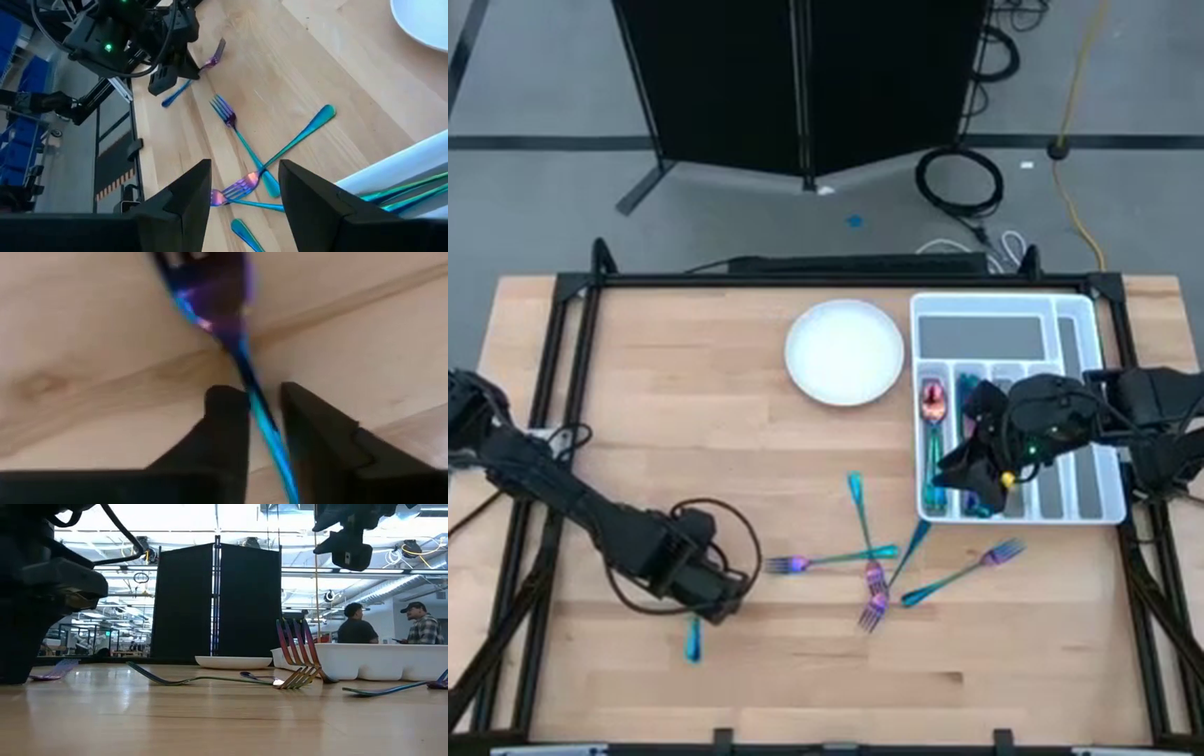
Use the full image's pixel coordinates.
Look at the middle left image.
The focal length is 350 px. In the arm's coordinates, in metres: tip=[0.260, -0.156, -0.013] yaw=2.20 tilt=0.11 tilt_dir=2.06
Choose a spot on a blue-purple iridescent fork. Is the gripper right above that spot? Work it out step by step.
Blue-purple iridescent fork: at (208, 261)
Where the gripper would land: (262, 394)
Error right in the picture ≈ -0.017 m
Error up in the picture ≈ 0.045 m
Picture right, in the arm's axes = (cos(yaw), sin(yaw)) = (cos(2.20), sin(2.20)) = (-0.589, 0.808)
Picture up, in the arm's axes = (-sin(yaw), cos(yaw)) = (-0.808, -0.589)
Move = error right × picture right + error up × picture up = -0.017 × (-0.589, 0.808) + 0.045 × (-0.808, -0.589) = (-0.026, -0.040) m
Goal = tip + move = (0.260, -0.156) + (-0.026, -0.040) = (0.234, -0.196) m
Length of the move = √((-0.026)² + (-0.040)²) = 0.048 m
Lined up (within 0.02 m)? 0.048 ≥ 0.02, so no
